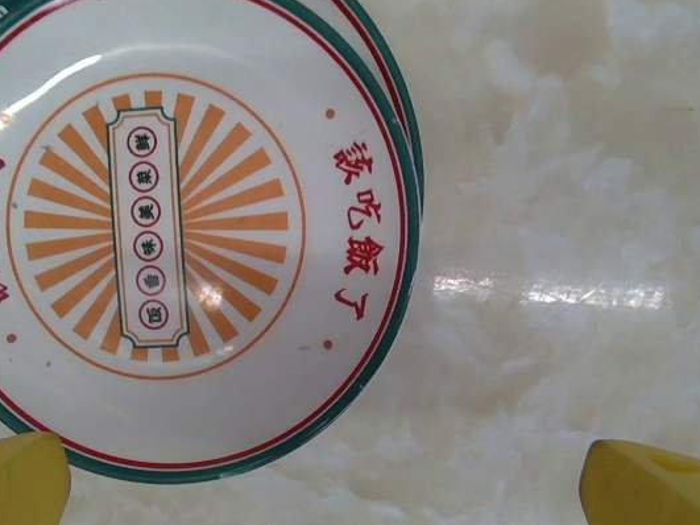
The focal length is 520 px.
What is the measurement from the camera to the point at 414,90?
0.213 metres

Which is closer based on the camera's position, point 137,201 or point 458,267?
point 137,201

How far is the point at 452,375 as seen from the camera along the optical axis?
0.223 meters

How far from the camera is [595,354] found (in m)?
0.224

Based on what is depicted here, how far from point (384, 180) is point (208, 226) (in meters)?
0.064

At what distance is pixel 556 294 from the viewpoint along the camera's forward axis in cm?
22.1

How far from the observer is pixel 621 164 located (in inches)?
8.57

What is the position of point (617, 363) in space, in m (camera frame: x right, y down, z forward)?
(0.113, 0.043, 0.225)

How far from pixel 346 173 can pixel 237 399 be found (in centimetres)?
8.9

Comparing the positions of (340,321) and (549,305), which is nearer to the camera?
(340,321)

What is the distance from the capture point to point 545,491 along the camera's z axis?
22.8 centimetres

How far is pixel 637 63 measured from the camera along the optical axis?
0.704 feet

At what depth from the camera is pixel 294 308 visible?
18.6 cm

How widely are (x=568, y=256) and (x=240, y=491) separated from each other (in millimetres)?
174

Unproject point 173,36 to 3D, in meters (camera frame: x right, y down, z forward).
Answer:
(-0.061, -0.078, 0.176)

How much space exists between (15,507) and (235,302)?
0.372ft

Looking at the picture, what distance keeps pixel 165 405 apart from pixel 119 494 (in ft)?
0.237

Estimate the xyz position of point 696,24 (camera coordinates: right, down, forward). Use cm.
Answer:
(13.7, -9.4, 21.4)

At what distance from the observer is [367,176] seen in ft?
0.588

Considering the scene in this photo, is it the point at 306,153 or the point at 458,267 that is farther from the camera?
the point at 458,267

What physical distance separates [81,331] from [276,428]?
0.266 ft
